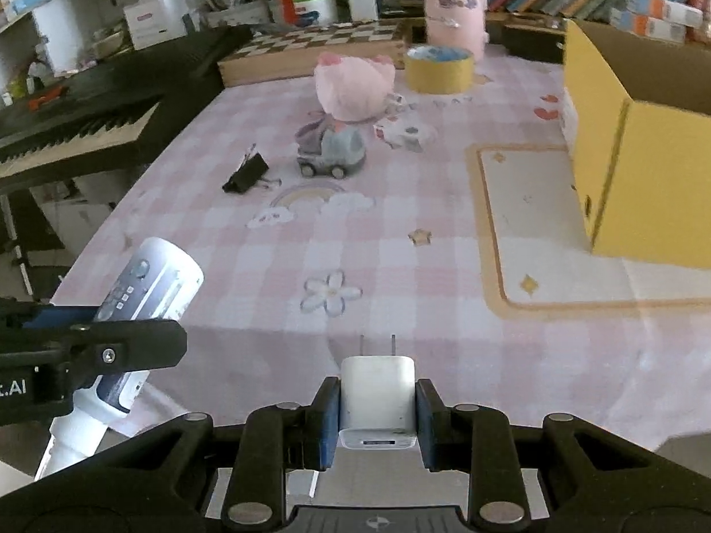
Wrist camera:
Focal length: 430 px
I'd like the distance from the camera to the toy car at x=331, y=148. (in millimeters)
348 mm.
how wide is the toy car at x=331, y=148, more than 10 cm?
No.
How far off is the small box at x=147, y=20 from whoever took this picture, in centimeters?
71.1 cm.
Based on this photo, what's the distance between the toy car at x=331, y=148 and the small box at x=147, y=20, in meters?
0.751 m.
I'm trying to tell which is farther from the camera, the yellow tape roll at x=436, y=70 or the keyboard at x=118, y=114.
The keyboard.
